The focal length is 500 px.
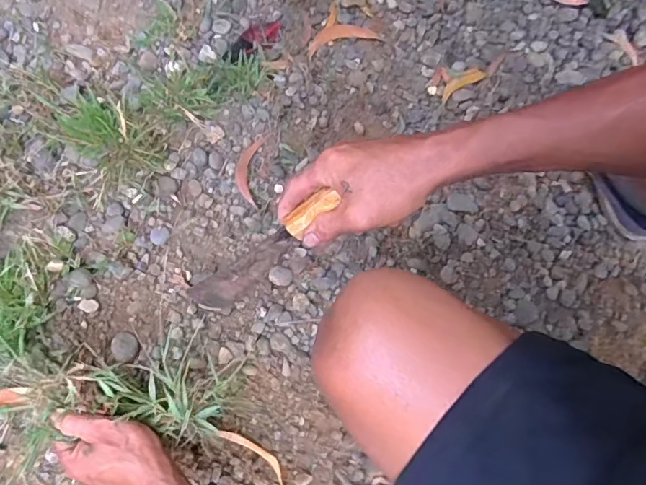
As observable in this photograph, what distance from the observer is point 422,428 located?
33.7 centimetres

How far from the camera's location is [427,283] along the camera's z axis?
0.381 m

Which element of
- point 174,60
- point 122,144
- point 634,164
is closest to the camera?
point 634,164

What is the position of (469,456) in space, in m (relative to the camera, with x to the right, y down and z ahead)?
(0.091, 0.135, 0.328)

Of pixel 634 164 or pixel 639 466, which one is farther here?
pixel 634 164

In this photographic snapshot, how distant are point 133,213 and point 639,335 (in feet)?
2.320

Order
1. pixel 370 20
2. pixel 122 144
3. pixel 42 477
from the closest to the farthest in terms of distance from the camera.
pixel 42 477
pixel 122 144
pixel 370 20

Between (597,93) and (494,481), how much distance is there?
0.882 ft

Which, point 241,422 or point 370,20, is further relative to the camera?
point 370,20

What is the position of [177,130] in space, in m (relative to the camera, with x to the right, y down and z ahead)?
(-0.199, -0.152, 0.663)

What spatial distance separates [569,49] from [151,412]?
876 mm

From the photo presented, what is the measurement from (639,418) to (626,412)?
0.41 inches

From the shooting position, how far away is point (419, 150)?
15.69 inches

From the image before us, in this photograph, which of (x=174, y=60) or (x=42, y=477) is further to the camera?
(x=174, y=60)

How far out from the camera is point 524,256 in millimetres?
733

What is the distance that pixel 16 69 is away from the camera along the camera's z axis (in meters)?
0.643

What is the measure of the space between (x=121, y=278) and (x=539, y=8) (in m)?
0.824

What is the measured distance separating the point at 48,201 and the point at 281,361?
0.346m

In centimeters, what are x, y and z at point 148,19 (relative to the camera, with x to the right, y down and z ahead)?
(-25.7, -32.6, 71.4)

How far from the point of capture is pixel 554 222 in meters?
0.764

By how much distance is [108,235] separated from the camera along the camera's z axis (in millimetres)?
600

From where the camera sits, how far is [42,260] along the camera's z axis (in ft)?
1.807

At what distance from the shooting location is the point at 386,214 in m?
0.414
